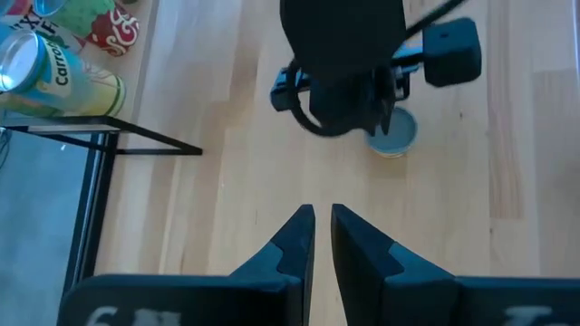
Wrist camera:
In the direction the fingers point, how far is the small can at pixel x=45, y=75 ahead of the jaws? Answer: The fingertips would come level with the small can at pixel x=45, y=75 after a forward move of 20.8 cm.
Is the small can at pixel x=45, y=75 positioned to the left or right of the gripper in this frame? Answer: With respect to the fingers, the small can at pixel x=45, y=75 is located on the left.
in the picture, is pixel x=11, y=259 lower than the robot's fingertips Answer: Yes.
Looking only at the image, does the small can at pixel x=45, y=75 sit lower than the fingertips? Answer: No.
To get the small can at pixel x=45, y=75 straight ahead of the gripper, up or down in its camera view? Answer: In image space, the end effector points at the small can at pixel x=45, y=75 after moving up.
